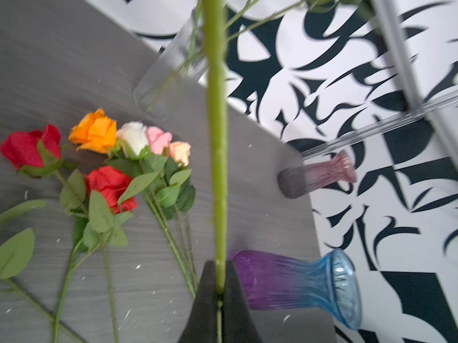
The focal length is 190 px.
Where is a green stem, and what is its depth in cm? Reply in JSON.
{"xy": [74, 249], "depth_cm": 26.1}
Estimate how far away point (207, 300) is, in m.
0.07
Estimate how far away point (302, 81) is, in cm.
60.3
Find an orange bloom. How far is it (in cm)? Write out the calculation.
Pixel: (93, 133)
Edges: (82, 148), (111, 119)
Size in the image = sqrt((111 - 82)^2 + (148 - 119)^2) = 41 px
True size ≈ 5.9 cm
Distance = focal length * true size / size in the image = 190 * 5.9 / 41 = 27.3 cm
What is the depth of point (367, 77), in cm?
58.8
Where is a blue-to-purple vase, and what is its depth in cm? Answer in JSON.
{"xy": [282, 282], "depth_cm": 33.7}
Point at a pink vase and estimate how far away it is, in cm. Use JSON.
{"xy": [299, 180], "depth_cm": 63.1}
